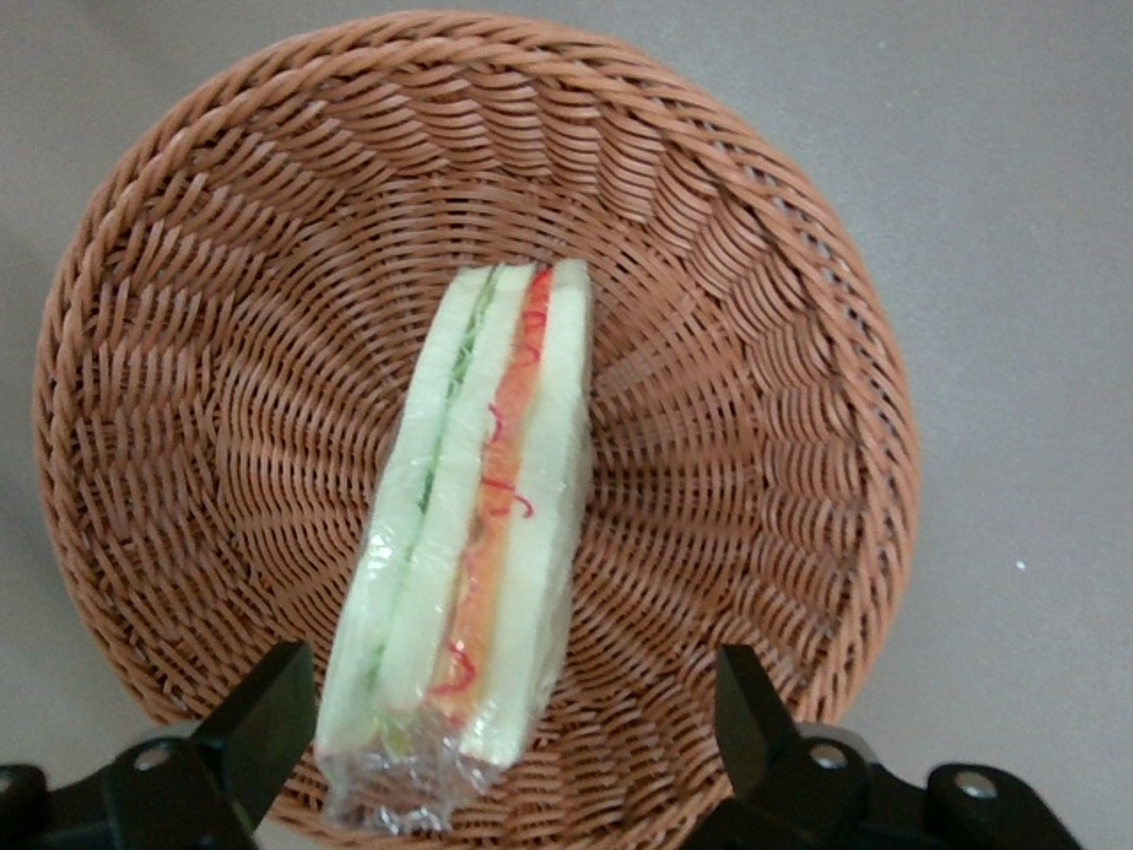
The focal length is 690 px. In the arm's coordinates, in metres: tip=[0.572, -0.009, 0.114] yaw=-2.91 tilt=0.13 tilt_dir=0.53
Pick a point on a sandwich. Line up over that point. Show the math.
Sandwich: pixel (466, 567)
Spot straight below the gripper: (520, 654)
Gap right in the picture ≈ -0.014 m
Gap up in the picture ≈ 0.019 m
Picture right, in the arm's axes = (cos(yaw), sin(yaw)) = (cos(-2.91), sin(-2.91)) = (-0.973, -0.230)
Picture up, in the arm's axes = (-sin(yaw), cos(yaw)) = (0.230, -0.973)
Move = gap right × picture right + gap up × picture up = -0.014 × (-0.973, -0.230) + 0.019 × (0.230, -0.973) = (0.018, -0.015) m
New position = tip + move = (0.572, -0.009) + (0.018, -0.015) = (0.590, -0.024) m
Distance to move = √(0.018² + (-0.015)²) = 0.023 m
Lined up before the move (within 0.02 m)? 0.023 ≥ 0.02, so no
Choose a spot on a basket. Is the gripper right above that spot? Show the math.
Basket: pixel (744, 319)
Spot straight below the gripper: (520, 654)
Gap right in the picture ≈ 0.062 m
Gap up in the picture ≈ 0.075 m
Picture right, in the arm's axes = (cos(yaw), sin(yaw)) = (cos(-2.91), sin(-2.91)) = (-0.973, -0.230)
Picture up, in the arm's axes = (-sin(yaw), cos(yaw)) = (0.230, -0.973)
Move = gap right × picture right + gap up × picture up = 0.062 × (-0.973, -0.230) + 0.075 × (0.230, -0.973) = (-0.043, -0.087) m
New position = tip + move = (0.572, -0.009) + (-0.043, -0.087) = (0.529, -0.096) m
Distance to move = √((-0.043)² + (-0.087)²) = 0.097 m
Lined up (within 0.02 m)? 0.097 ≥ 0.02, so no
